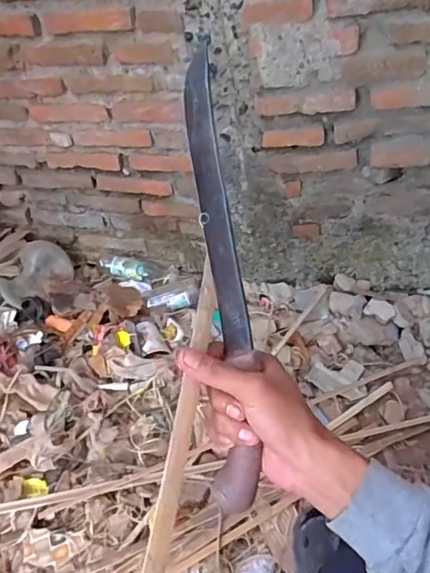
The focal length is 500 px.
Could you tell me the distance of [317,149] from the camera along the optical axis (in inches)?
47.66

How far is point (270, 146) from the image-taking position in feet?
3.953

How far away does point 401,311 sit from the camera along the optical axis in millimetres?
1341

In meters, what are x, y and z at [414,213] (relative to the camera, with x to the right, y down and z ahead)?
(0.515, -0.189, 1.280)

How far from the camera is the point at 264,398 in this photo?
38.8 cm

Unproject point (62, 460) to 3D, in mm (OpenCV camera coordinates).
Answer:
(-334, 381, 1111)

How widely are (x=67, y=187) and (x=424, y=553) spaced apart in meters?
1.326

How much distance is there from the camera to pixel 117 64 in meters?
1.148

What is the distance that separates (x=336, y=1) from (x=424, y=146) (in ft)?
1.306

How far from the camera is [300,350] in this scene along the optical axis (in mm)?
1269

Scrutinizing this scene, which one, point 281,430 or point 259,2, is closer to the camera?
point 281,430

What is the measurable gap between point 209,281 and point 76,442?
0.803m

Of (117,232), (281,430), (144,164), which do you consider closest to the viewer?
(281,430)

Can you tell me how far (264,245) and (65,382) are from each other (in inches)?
24.69

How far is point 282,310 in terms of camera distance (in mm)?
1375

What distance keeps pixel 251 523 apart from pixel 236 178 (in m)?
0.788

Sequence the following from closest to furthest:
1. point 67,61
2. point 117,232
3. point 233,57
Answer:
1. point 233,57
2. point 67,61
3. point 117,232

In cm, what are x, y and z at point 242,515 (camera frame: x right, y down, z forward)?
(5.2, 43.7, 96.2)

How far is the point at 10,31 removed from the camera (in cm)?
117.8

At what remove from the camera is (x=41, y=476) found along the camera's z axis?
1120mm

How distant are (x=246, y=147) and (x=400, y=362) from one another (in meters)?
0.659

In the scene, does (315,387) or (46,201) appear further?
(46,201)

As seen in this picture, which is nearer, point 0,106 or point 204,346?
point 204,346
